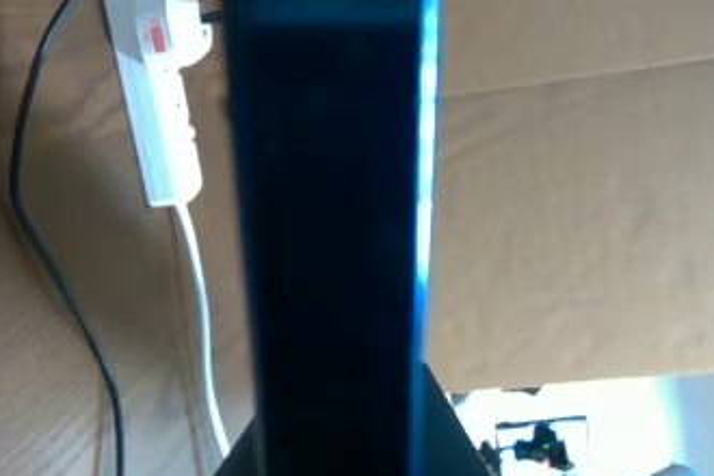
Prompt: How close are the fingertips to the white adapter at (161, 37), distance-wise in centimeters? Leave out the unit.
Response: 42.7

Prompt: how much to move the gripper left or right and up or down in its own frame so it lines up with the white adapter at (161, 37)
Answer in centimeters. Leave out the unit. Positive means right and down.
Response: (-14.2, 7.3)

